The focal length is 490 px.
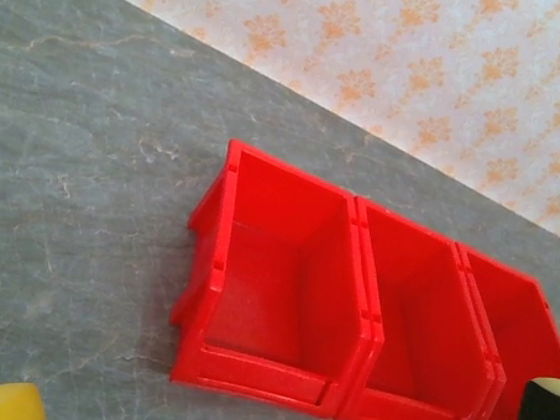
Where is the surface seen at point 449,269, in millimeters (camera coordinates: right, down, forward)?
(156, 56, 448)

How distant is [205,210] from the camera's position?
387 mm

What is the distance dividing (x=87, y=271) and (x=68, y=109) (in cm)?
16.1

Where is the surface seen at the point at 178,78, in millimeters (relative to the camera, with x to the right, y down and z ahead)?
(-110, -143, 530)

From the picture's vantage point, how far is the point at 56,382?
0.281 m

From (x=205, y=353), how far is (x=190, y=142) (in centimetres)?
24.3

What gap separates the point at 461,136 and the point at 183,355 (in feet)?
1.907

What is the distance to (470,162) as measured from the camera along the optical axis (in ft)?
2.497

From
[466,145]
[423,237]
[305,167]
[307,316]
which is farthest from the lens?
[466,145]

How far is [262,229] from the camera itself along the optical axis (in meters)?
0.445

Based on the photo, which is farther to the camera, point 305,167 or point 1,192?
point 305,167

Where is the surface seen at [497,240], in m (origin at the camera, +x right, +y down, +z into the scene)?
(0.313, 0.044, 0.700)

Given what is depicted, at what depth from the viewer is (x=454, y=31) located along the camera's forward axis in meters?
0.619

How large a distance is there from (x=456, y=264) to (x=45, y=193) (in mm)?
352

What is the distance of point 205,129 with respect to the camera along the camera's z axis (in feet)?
1.647

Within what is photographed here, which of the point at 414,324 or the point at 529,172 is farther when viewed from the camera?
the point at 529,172

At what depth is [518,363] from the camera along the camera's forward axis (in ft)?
1.587

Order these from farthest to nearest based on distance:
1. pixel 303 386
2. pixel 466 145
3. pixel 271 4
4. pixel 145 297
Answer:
pixel 466 145 → pixel 271 4 → pixel 145 297 → pixel 303 386

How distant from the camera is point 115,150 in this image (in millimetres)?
418

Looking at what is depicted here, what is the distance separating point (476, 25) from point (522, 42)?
6.7 cm

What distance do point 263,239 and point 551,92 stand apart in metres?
0.492

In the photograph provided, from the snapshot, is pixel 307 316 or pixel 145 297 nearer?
pixel 145 297

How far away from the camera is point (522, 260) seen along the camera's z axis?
70.5 cm
